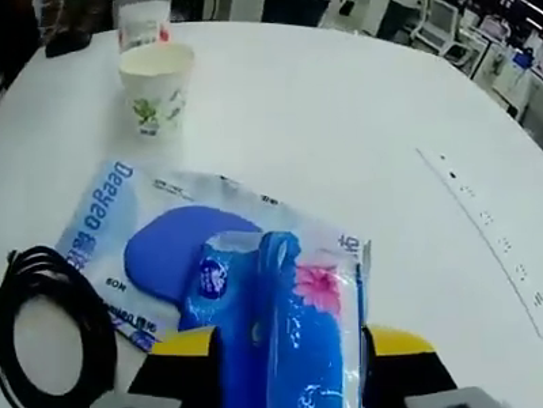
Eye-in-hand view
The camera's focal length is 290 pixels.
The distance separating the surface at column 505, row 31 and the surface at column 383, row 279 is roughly 373.2cm.
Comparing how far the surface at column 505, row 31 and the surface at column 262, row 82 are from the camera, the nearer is the surface at column 262, row 82.
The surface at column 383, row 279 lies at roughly 20.9cm from the camera.
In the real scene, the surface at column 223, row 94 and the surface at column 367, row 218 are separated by 22.5cm, point to point.
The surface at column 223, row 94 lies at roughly 33.3cm from the camera.
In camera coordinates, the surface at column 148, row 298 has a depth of 16.4cm.
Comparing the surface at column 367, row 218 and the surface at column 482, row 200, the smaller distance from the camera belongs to the surface at column 367, row 218.
